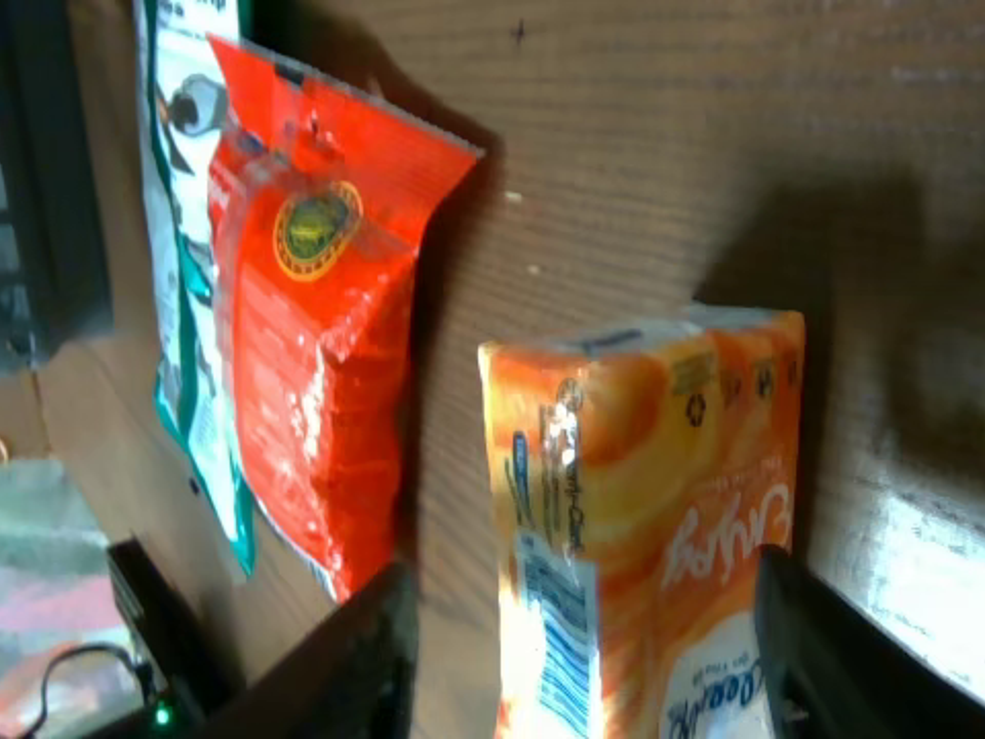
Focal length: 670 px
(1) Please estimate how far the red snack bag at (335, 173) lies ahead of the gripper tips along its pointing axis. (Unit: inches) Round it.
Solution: 4
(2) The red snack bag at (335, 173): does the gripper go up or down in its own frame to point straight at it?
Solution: up
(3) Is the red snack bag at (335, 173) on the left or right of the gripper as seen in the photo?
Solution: left
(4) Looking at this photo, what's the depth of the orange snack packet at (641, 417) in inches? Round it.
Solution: 3
